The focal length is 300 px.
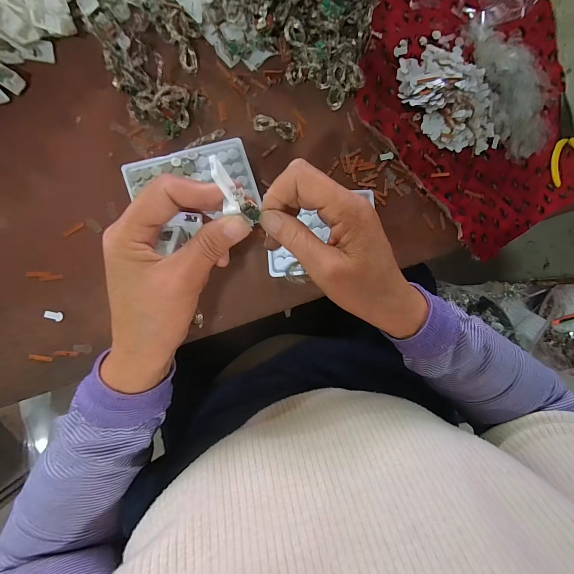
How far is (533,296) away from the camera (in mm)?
1009

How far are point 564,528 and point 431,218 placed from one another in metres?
0.310

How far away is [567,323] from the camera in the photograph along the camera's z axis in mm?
1125

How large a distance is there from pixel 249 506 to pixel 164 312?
144 mm

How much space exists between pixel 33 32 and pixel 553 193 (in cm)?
62.0

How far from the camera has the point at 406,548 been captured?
0.167 m

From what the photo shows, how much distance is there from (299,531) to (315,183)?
22.1 centimetres

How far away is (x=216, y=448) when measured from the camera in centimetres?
25.4

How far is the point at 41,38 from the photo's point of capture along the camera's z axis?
13.69 inches

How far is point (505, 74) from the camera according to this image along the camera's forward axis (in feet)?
1.192

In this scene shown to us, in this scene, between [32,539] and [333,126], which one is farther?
[333,126]

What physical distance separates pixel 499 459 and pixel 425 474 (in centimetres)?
6.0

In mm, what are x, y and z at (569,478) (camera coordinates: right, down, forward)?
(214, 145, 202)

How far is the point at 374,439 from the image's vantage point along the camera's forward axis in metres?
0.227

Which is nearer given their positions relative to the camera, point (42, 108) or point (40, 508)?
point (40, 508)

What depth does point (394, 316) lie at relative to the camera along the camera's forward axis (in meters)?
0.210

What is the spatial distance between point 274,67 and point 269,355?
1.131ft

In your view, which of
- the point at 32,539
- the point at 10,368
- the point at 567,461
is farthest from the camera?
the point at 10,368

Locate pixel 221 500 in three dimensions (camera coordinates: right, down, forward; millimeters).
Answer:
(-44, 149, 209)

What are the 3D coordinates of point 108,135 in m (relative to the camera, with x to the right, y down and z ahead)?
(-0.194, -0.167, 0.359)

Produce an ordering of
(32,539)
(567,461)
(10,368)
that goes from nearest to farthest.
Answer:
(567,461), (32,539), (10,368)

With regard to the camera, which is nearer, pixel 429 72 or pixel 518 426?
pixel 518 426

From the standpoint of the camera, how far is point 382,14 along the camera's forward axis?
369 mm
